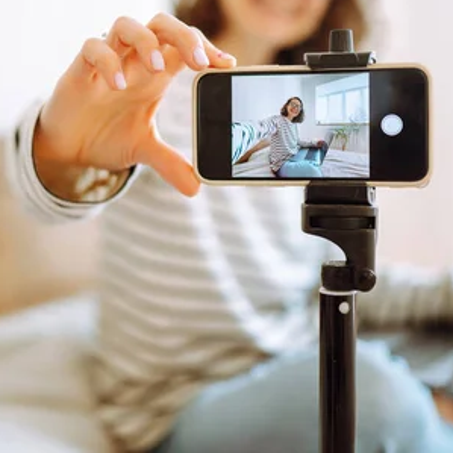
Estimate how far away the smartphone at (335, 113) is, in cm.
48.1
